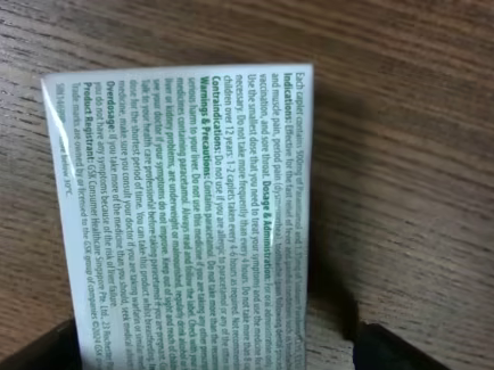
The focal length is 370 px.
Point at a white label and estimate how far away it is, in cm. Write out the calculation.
Position in the image: (180, 140)
Endpoints: (64, 237), (307, 237)
Apparent size = 307 − 64 = 243 px
Actual size ≈ 4.8 cm
Depth = focal length × actual size ÷ apparent size = 370 × 4.8 ÷ 243 = 7.3 cm
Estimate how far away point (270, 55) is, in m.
0.090
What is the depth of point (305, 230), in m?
0.073
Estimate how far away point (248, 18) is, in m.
0.089
